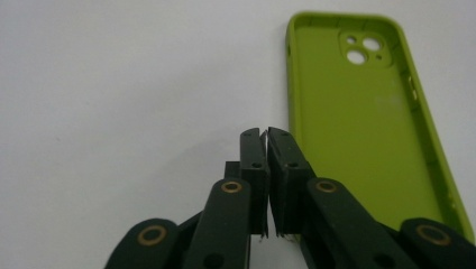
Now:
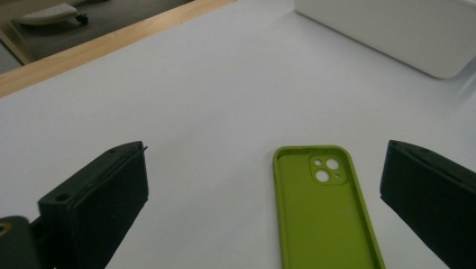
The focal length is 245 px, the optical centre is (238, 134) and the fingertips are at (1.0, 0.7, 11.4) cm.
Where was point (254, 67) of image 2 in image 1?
out of view
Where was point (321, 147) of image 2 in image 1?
[359, 16]
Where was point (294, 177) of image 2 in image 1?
[316, 55]
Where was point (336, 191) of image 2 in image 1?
[375, 74]
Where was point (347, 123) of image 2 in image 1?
out of view
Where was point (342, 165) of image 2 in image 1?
[386, 45]
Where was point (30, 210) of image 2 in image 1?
out of view
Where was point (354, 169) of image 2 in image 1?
[407, 47]
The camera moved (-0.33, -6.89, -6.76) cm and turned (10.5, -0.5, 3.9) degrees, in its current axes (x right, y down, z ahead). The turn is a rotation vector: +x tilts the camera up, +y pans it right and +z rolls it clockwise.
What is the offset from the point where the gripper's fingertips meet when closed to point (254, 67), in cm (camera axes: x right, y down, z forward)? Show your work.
Same point in image 1: out of view, so can't triangulate
Depth by eye ≈ 33.9 cm
Right of the camera = (x − centre x) × depth / focal length = (254 − 238) × 33.9 / 245 = 2.2 cm
Down from the camera = (y − centre y) × depth / focal length = (67 − 134) × 33.9 / 245 = -9.3 cm
Offset = (right, down, depth) − fingertips = (2.2, -9.3, 33.9) − (1.0, 0.7, 11.4) = (1.2, -10.0, 22.5) cm
Would the fingertips close on that exact spot? no
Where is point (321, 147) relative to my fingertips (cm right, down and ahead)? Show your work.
Same point in image 1: (359, 16)
Lens distortion: small
With the camera's turn undone = (359, 16) rotated by (-10.5, 0.5, -3.9) degrees = (347, 60)
Disparity in y = 60 − 147 = -87 px
Pixels from centre = 60 − 134 = -74 px
Depth = (focal length × move down − pixels from centre × move ahead) / disparity = (245 × (-6.89) − (-74) × (-6.76)) / (-87) = (-1688.05 − 500.24) / (-87) = -2188.29 / (-87) = 25.2 cm
Right of the camera = (x − centre x) × depth / focal length = (321 − 238) × 25.2 / 245 = 8.5 cm
Down from the camera = (y − centre y) × depth / focal length = (147 − 134) × 25.2 / 245 = 1.3 cm
Offset = (right, down, depth) − fingertips = (8.5, 1.3, 25.2) − (1.0, 0.7, 11.4) = (7.5, 0.6, 13.8) cm
Would the fingertips close on that exact spot? no
